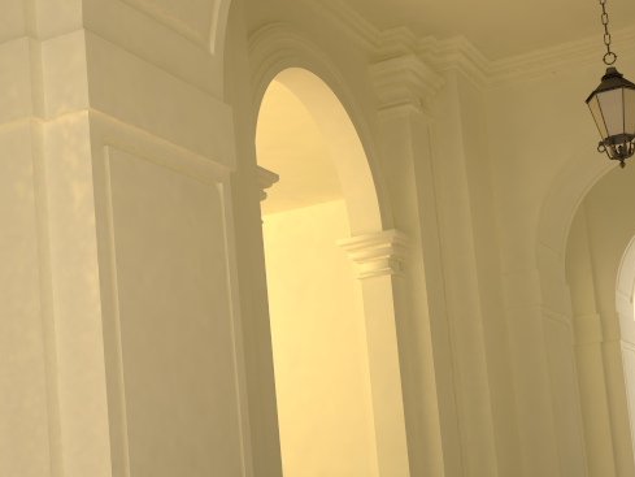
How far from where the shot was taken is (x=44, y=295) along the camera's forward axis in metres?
5.91

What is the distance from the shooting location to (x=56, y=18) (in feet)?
20.5

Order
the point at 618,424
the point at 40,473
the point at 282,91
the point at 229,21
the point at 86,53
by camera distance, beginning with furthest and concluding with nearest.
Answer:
the point at 618,424 → the point at 282,91 → the point at 229,21 → the point at 86,53 → the point at 40,473

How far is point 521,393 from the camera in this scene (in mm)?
13413

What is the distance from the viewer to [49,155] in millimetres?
6128

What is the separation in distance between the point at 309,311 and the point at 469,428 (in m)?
7.66

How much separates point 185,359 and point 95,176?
1.15m

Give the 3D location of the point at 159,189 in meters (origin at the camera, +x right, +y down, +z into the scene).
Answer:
(-0.89, -0.27, 6.52)

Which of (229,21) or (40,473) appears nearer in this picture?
(40,473)

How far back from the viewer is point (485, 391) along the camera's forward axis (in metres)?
12.6

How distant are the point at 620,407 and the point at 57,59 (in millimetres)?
13109

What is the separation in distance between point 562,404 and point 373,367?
3013 millimetres

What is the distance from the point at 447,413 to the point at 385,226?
7.01 feet

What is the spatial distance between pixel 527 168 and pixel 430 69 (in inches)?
72.6

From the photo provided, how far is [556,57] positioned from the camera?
13.8 m

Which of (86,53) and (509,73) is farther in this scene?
(509,73)

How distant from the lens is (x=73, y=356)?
19.2 feet

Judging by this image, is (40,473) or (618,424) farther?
(618,424)

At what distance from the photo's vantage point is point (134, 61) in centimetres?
648

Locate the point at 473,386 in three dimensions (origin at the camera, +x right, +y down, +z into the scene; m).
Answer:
(1.76, 1.67, 12.66)

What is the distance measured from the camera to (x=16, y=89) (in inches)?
241

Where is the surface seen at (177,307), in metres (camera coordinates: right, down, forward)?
(-0.79, 0.39, 6.45)

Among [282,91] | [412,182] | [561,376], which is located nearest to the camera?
[412,182]
